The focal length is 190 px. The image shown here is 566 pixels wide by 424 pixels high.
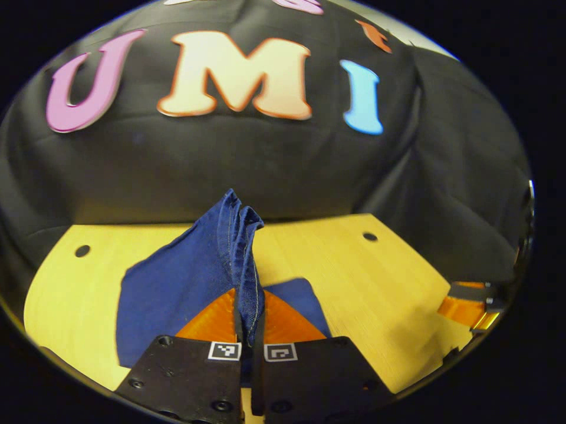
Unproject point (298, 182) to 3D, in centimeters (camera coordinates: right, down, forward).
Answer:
(4.0, -8.3, 46.6)

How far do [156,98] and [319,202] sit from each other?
1.631 feet

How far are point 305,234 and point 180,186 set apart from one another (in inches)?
13.25

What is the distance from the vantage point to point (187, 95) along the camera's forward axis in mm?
263

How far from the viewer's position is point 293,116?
36.4 centimetres

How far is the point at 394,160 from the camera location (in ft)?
1.762

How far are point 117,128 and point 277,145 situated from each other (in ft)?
1.185

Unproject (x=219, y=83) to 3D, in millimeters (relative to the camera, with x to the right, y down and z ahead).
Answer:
(-111, -287, 271)

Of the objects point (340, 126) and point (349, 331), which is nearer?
point (349, 331)

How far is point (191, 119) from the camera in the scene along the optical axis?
0.298 metres

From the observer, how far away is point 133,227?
38.0 cm

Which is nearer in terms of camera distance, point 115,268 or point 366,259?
point 115,268

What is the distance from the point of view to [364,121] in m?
0.412

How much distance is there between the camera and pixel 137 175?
0.316 meters

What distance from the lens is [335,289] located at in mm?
336

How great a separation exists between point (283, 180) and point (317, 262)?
230 mm

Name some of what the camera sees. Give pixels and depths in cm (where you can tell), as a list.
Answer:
- blue jeans [172,288]
- yellow wooden table [337,265]: 39.8 cm
